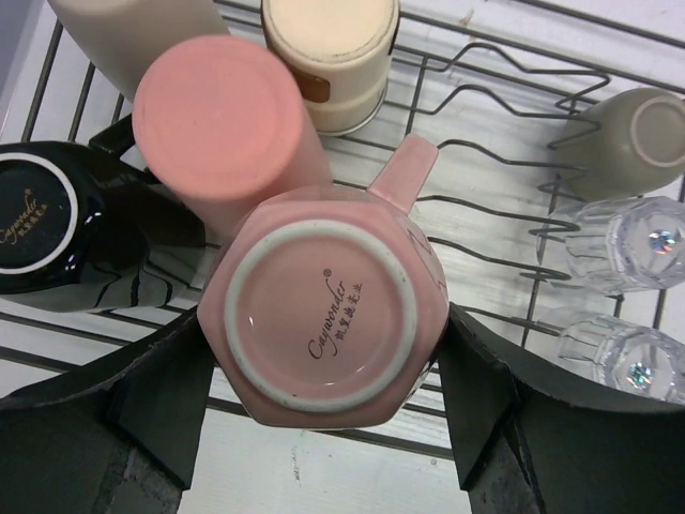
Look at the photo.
The distance between the lens and the spot at pixel (x=188, y=306) is 11 in.
From the viewpoint of this photo, the spot at pixel (x=131, y=322) is 11 in away.
Of the spot at pixel (x=474, y=373) and the spot at pixel (x=659, y=29), the more distant from the viewpoint is the spot at pixel (x=659, y=29).
The spot at pixel (x=335, y=180) is farther from the camera than the spot at pixel (x=336, y=199) by 8 in.
Relative to the camera, the spot at pixel (x=661, y=80) sits at a depth of 12 in.
